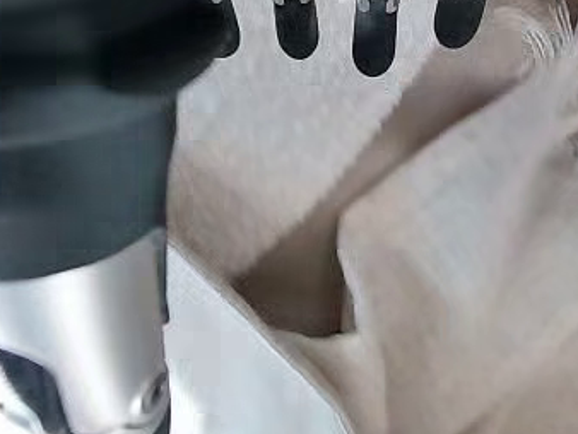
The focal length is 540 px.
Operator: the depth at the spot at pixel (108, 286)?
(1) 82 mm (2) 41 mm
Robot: 1
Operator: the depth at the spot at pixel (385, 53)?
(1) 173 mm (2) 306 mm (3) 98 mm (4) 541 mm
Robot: 1
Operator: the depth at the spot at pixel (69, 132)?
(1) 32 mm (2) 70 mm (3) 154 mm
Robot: 2
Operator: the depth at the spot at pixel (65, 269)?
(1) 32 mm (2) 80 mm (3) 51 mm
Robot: 2
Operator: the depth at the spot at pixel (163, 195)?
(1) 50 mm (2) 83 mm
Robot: 2
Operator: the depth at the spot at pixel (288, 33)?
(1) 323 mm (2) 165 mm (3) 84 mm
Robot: 2
